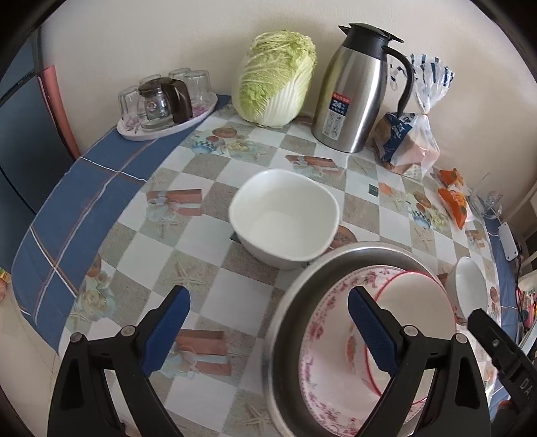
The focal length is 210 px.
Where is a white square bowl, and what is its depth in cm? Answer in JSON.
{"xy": [284, 218], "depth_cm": 27.8}
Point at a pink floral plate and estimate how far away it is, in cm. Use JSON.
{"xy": [318, 336], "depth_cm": 16.4}
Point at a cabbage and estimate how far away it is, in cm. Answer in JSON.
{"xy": [275, 76], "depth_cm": 27.9}
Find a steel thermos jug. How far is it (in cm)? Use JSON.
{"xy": [356, 91], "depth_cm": 27.9}
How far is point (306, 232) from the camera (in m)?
0.268
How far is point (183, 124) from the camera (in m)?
0.369
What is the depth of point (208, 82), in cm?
40.5
